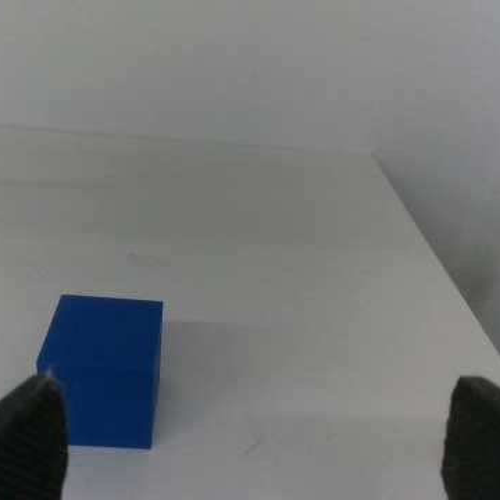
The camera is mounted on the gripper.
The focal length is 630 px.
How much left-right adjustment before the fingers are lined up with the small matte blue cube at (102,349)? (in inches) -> 2.4 inches to the left
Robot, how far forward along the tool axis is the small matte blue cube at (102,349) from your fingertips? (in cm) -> 14.4 centimeters
